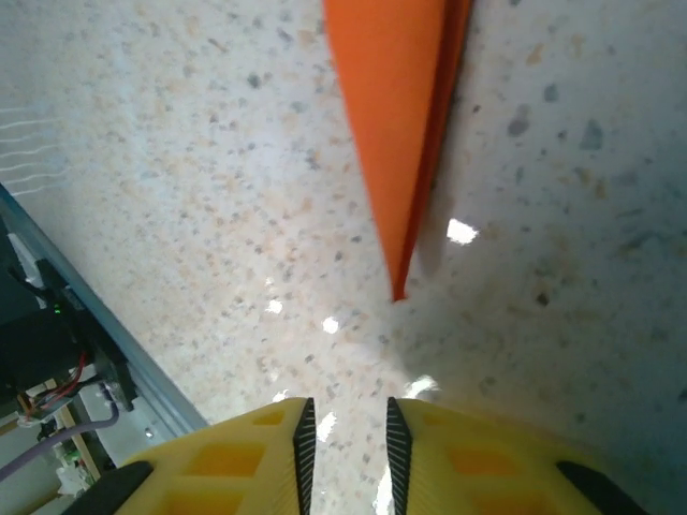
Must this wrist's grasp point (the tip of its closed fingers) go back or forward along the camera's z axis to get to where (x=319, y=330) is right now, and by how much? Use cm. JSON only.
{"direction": "forward", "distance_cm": 2.4}

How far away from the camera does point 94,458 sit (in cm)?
198.2

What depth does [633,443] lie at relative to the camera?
0.214ft

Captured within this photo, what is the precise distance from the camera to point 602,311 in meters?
0.061

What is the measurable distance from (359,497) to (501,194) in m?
0.117

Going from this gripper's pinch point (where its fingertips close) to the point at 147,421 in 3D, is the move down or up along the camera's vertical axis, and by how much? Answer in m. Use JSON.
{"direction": "down", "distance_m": 0.104}

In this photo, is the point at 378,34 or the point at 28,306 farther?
the point at 28,306

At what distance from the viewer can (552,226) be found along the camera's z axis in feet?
0.202

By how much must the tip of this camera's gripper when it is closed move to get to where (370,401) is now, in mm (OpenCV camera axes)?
(6, 3, 19)

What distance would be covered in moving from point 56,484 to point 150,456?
307.0cm

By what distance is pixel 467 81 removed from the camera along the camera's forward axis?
0.204 ft

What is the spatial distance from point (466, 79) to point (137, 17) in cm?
10.9

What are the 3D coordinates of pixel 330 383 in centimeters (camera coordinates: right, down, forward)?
(-0.4, 3.6, 12.4)

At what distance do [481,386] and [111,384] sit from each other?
378mm

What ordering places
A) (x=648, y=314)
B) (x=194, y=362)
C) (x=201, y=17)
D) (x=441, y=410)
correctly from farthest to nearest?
(x=194, y=362)
(x=201, y=17)
(x=441, y=410)
(x=648, y=314)

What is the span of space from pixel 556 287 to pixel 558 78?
0.099 ft

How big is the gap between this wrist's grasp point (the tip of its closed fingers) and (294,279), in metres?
0.041

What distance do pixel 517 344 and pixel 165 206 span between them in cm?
13.7

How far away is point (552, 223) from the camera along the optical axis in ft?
0.202

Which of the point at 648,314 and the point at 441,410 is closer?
the point at 648,314

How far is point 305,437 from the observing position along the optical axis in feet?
0.255

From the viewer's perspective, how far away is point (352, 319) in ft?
0.341

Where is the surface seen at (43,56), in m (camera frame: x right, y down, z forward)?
(-0.142, -0.097, 0.197)

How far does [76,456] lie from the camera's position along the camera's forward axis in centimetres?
204.1

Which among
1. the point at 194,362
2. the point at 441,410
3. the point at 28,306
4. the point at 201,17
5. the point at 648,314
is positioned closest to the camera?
the point at 648,314

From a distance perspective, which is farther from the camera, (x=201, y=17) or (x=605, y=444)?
(x=201, y=17)

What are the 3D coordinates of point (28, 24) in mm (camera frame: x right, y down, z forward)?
(-147, -111, 194)
